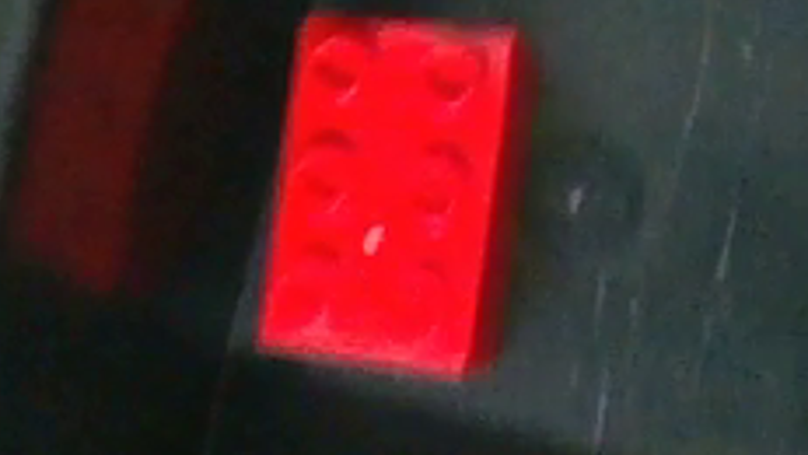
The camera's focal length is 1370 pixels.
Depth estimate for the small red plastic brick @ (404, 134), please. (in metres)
The depth is 0.19 metres.
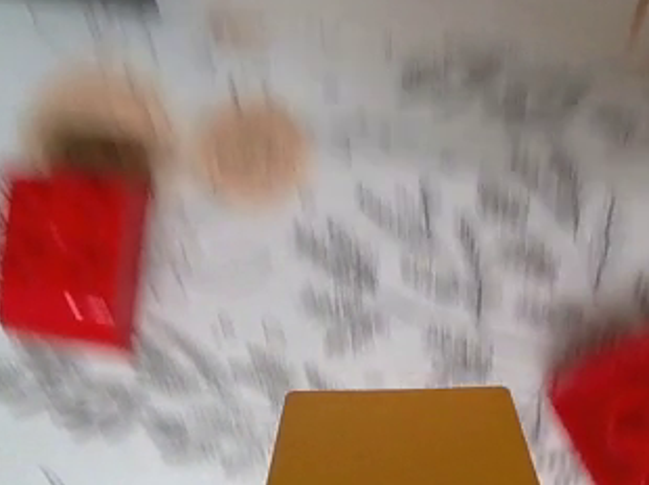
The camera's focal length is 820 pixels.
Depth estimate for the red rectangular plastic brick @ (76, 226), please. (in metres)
The depth is 0.20 metres.
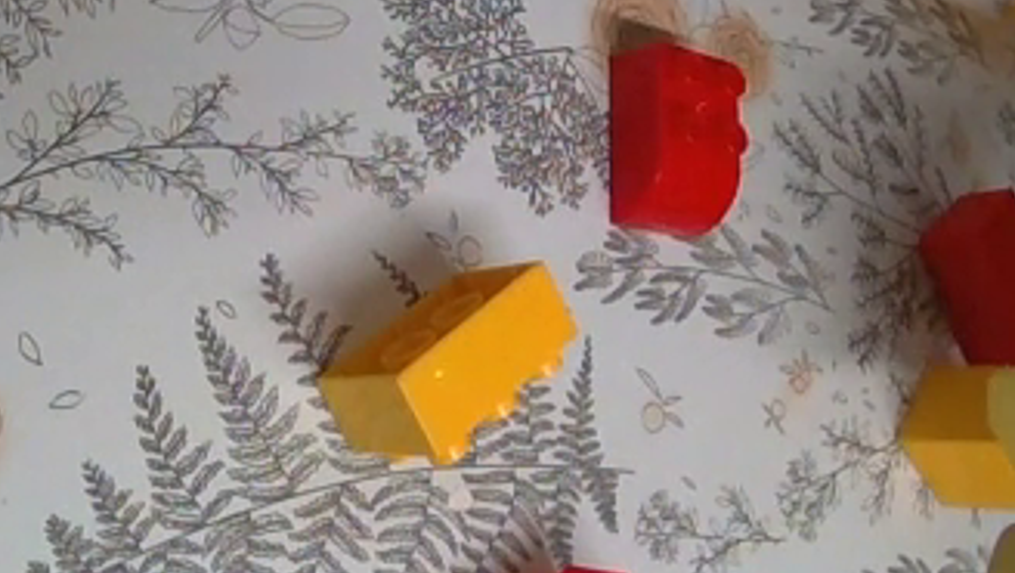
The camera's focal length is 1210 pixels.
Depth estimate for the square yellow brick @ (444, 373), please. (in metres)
The depth is 0.25 metres.
